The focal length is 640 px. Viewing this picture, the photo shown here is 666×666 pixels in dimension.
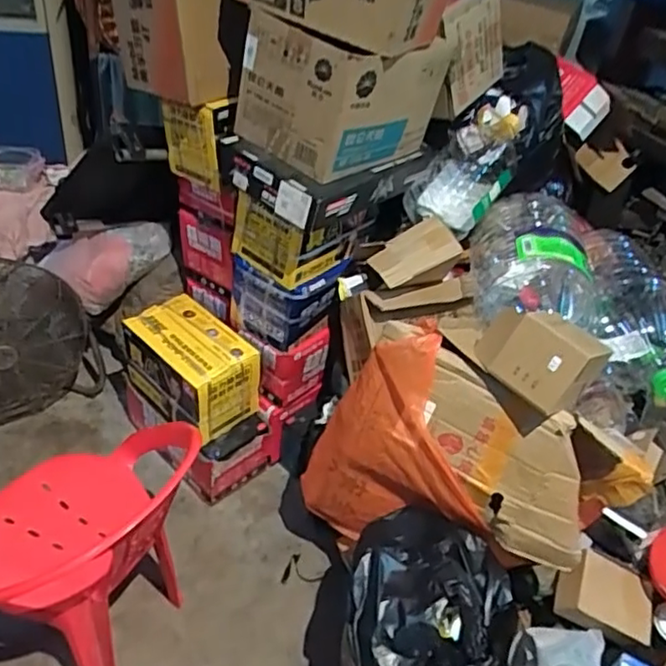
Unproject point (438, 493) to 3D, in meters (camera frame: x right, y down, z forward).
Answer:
(0.206, 0.314, 1.254)

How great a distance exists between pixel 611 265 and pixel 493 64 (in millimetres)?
597

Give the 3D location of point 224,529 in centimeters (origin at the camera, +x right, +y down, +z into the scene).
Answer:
(-28.4, 51.3, 166.4)

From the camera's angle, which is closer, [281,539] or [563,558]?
[563,558]

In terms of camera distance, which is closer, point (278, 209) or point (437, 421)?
point (437, 421)

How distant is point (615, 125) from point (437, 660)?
1.734m

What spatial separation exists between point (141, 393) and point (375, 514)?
2.453 ft

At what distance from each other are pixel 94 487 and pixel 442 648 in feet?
2.533

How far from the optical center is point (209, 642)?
56.79 inches

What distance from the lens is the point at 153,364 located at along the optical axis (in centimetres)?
164.7

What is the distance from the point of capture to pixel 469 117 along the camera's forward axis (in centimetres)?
162.8

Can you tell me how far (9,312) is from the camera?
5.928ft

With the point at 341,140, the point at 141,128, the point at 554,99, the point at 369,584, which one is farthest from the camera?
the point at 554,99

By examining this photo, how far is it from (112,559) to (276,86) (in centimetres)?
96.2

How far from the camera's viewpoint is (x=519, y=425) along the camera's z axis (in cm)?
114.4

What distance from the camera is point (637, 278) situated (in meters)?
1.574

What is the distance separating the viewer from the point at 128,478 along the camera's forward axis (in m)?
1.373

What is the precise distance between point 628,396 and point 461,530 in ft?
2.105

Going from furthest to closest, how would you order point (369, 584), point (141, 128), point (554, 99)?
point (554, 99) → point (141, 128) → point (369, 584)

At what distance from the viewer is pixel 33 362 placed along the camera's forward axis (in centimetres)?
171.2

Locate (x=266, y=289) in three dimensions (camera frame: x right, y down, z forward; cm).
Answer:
(-15.9, -10.4, 152.4)

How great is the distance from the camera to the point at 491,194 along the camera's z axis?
151.7 centimetres

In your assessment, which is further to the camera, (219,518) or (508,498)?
(219,518)
